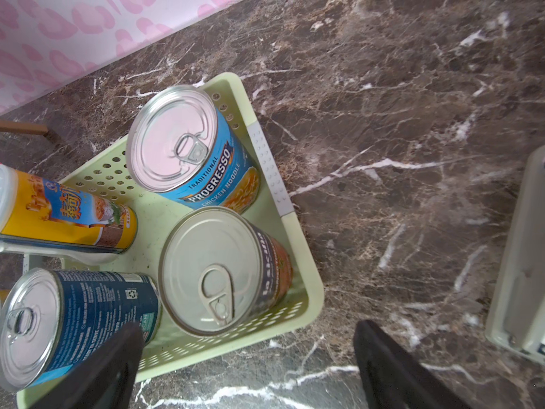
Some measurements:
**Question:** Where along the depth axis is the blue soup can at <64, 310>, counting from the camera? A rough figure will do. Spell it out.
**Answer:** Eighteen centimetres.

**Question:** Where along the depth axis is the pale green basket at <101, 183>, counting from the camera? A rough figure will do. Spell it out.
**Answer:** Twenty-nine centimetres.

**Question:** Should the end effector go left or right so it's aligned with the blue soup can at <64, 310>?
**Answer:** Left.

